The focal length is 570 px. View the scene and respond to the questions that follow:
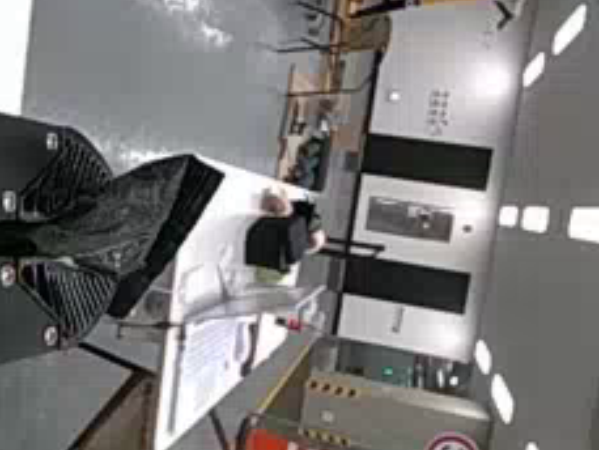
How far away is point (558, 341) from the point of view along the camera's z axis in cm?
525.6

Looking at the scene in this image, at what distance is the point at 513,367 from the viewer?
6728 millimetres

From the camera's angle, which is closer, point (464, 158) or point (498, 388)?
point (498, 388)

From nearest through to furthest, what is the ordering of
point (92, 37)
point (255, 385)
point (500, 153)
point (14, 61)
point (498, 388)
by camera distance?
point (14, 61) < point (92, 37) < point (255, 385) < point (498, 388) < point (500, 153)

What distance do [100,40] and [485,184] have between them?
776.6 centimetres

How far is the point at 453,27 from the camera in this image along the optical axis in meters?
8.993

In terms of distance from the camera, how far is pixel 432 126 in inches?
354.49

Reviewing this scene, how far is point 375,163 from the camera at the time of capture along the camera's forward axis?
908.6cm

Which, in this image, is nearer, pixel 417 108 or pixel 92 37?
pixel 92 37

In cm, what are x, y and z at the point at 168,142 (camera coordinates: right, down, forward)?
(-61.9, -39.0, 269.6)

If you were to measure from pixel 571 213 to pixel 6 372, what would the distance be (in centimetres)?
527.4

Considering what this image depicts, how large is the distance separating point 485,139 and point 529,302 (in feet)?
10.799

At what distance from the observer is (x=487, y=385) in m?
7.969

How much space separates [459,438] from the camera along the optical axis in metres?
4.870

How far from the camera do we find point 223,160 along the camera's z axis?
3421 mm

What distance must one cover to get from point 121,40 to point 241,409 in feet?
12.535

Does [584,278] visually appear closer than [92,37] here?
No

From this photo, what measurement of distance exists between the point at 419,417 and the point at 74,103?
21.504 feet

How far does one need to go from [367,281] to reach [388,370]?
4.816ft

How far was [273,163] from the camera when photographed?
4387mm

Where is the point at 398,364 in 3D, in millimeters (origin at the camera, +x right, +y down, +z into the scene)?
(1594, 2248, 9019)

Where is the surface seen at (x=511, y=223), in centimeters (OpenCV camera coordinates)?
(307.4, -1.5, 820.2)

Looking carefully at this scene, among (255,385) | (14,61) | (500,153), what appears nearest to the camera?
(14,61)
